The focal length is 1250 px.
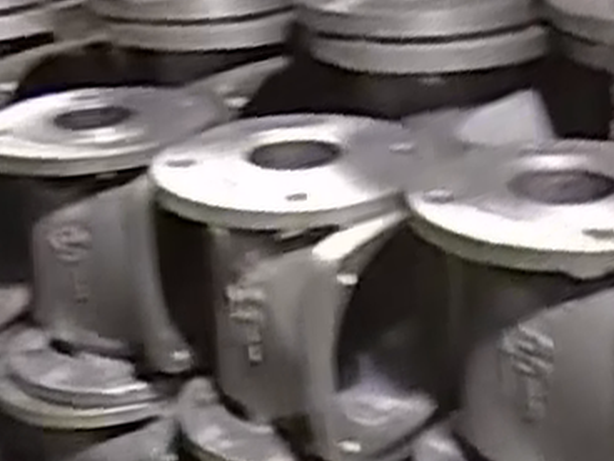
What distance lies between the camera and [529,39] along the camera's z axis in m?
0.866

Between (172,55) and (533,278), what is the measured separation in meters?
0.400

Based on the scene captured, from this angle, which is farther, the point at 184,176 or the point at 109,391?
the point at 109,391

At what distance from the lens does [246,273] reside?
30.52 inches

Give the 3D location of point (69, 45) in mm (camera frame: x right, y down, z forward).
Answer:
(-201, -155, 1060)

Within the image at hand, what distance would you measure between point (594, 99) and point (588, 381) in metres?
0.297

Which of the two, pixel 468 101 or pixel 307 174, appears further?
pixel 468 101

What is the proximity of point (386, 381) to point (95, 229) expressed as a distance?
0.229m

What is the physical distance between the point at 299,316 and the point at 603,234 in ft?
0.629

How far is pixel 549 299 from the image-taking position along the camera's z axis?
0.691 meters

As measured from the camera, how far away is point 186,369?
90.3 centimetres

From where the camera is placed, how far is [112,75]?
100.8cm

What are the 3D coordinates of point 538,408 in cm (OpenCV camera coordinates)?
(13.1, 10.1, 70.3)

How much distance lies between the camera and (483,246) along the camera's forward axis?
0.662 metres

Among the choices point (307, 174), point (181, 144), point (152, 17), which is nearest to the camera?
point (307, 174)

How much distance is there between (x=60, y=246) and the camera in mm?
893

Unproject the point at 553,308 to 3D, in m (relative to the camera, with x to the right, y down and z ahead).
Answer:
(0.136, 0.043, 0.687)

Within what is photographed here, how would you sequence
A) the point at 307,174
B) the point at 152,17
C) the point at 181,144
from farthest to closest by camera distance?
the point at 152,17 > the point at 181,144 > the point at 307,174

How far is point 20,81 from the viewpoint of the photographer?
1.072 metres

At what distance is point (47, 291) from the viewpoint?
947 millimetres

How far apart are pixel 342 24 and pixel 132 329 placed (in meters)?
0.263

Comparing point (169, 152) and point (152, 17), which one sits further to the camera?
point (152, 17)

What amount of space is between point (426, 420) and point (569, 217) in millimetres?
205
